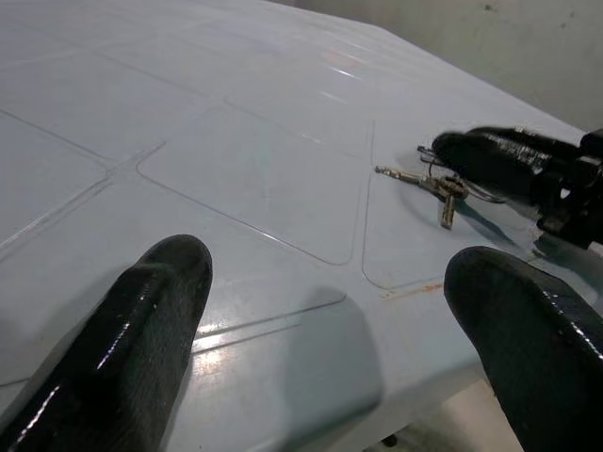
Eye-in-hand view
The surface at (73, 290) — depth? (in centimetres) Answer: 10.9 centimetres, roughly.
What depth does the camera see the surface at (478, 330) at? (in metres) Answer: That's 0.089 metres.
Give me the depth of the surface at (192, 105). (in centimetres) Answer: Approximately 23.3 centimetres.
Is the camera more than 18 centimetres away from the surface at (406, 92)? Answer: yep
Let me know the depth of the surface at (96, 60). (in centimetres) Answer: About 25.0 centimetres from the camera.
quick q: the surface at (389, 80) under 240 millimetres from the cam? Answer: nope
